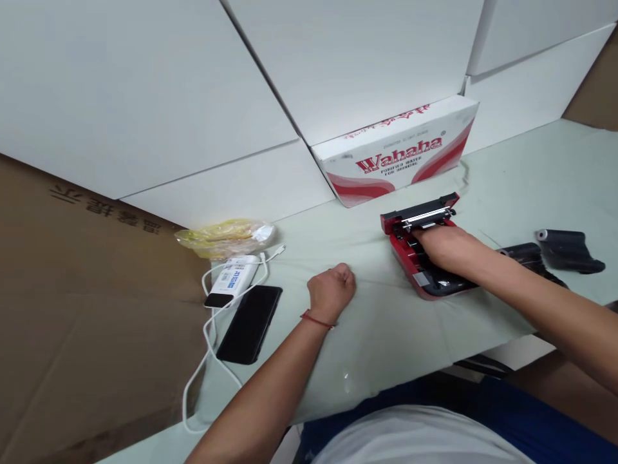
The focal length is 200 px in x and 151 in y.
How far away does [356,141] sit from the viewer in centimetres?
37.0

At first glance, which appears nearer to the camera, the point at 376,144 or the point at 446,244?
the point at 446,244

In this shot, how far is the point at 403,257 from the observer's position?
0.304 m

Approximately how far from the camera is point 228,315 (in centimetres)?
47.1

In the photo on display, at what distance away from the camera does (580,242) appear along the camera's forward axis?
24.7 cm

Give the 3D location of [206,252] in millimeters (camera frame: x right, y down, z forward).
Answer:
(-208, 58, 504)

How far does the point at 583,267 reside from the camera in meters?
0.224

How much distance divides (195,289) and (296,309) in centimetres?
22.6

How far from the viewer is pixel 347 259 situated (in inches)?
17.14

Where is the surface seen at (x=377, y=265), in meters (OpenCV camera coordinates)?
(0.140, 0.091, 0.397)

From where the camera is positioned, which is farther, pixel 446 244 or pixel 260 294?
pixel 260 294

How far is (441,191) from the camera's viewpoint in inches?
17.21

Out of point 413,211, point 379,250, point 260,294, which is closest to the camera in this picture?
point 413,211

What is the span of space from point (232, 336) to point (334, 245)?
32.7 cm

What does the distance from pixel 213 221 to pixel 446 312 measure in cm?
54.4

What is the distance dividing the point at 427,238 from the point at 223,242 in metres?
0.397

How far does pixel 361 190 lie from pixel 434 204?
224mm

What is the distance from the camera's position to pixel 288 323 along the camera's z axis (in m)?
0.427

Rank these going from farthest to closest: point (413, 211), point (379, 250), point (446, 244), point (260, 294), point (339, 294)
point (260, 294) → point (379, 250) → point (339, 294) → point (413, 211) → point (446, 244)

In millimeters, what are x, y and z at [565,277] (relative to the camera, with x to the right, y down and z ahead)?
(424, 102, 247)

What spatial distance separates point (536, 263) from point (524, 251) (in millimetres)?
40

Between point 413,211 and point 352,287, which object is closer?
point 413,211

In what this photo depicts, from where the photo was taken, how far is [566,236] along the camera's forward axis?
0.845ft
